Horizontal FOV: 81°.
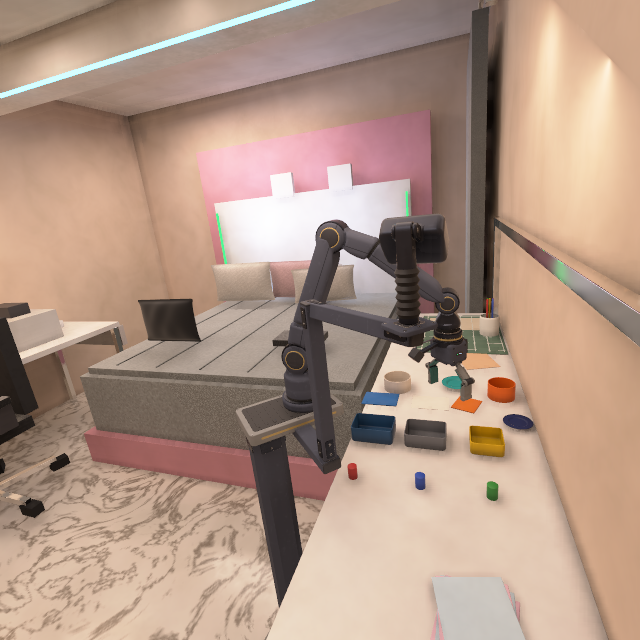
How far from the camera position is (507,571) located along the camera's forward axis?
28.85 inches

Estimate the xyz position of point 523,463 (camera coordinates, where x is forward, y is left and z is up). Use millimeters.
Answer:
(1012, -550, -388)

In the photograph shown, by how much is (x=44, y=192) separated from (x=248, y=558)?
3509mm

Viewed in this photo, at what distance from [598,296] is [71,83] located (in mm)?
3201

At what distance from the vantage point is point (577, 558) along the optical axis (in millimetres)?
743

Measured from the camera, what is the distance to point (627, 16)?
1.768 ft

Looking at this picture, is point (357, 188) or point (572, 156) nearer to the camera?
point (572, 156)

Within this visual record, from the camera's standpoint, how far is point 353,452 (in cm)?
113.3

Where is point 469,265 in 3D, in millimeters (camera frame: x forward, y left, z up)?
(2348, -938, 342)

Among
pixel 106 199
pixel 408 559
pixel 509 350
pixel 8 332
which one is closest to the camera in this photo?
pixel 408 559

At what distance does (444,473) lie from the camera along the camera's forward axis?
3.305ft

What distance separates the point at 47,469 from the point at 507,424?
9.429 feet

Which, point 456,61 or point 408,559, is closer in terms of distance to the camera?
point 408,559

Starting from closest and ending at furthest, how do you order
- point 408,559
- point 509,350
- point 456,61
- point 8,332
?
point 408,559, point 509,350, point 8,332, point 456,61

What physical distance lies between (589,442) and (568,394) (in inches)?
5.94

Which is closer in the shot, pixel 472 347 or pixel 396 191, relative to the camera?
pixel 472 347

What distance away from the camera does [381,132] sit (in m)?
3.31

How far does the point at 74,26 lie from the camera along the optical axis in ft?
7.19

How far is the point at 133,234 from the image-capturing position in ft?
14.07

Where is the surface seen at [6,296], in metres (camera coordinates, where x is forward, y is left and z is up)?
(3.074, 2.575, 0.193)

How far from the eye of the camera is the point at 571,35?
0.80 metres

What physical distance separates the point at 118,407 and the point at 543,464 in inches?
92.36

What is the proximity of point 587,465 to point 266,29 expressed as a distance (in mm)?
2421
